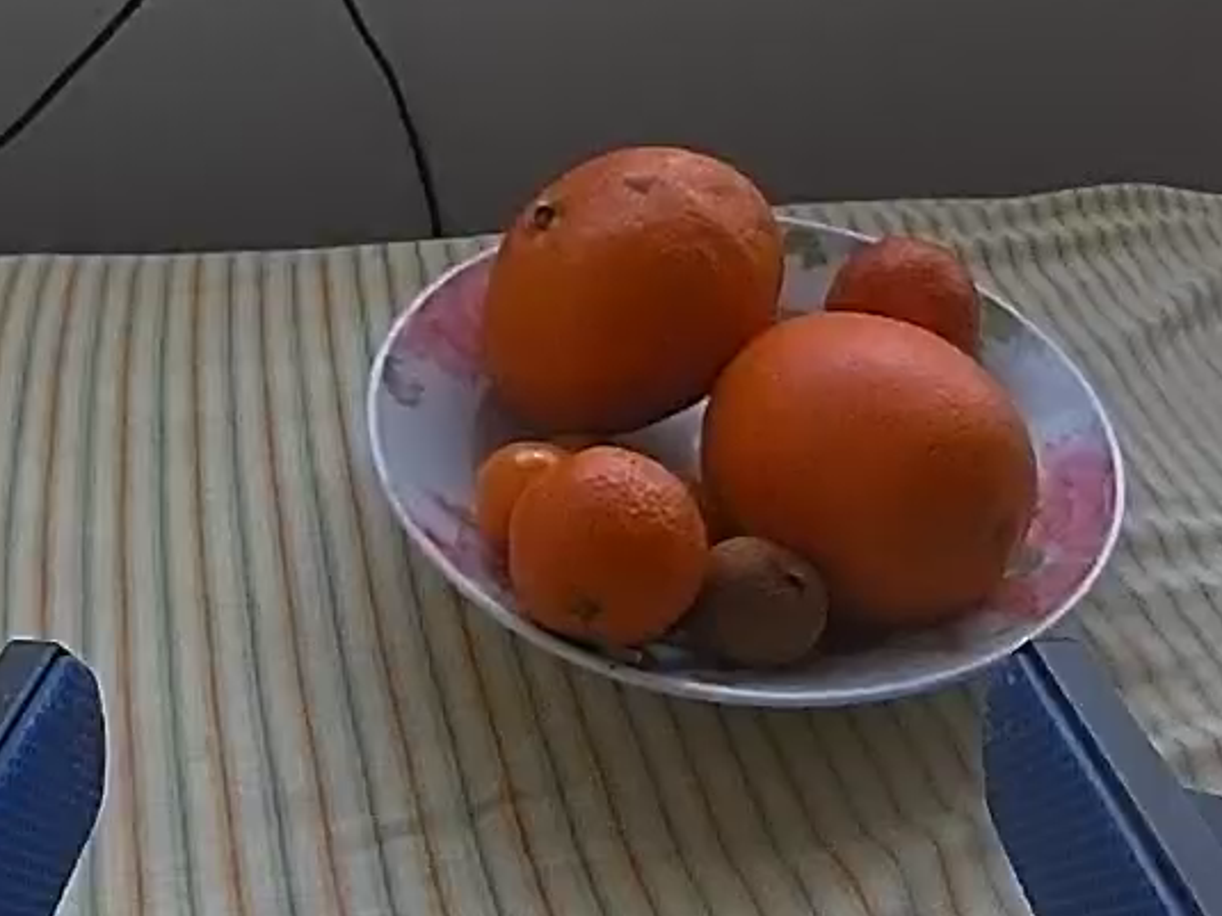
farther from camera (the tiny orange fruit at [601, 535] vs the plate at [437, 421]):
The plate
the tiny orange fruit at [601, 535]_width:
3.6 centimeters
